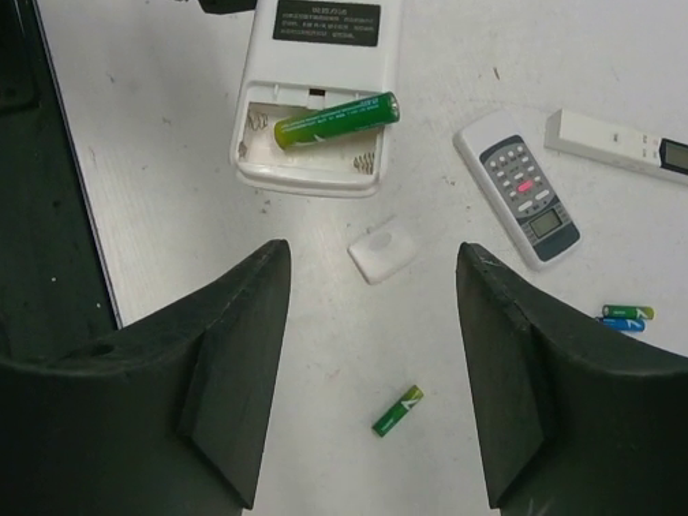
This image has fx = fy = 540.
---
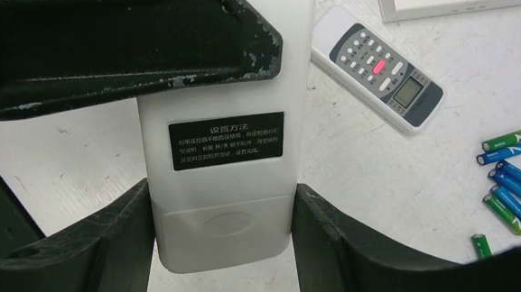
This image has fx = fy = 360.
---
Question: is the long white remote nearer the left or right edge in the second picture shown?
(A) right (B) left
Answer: (A) right

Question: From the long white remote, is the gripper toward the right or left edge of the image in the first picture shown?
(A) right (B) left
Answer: (B) left

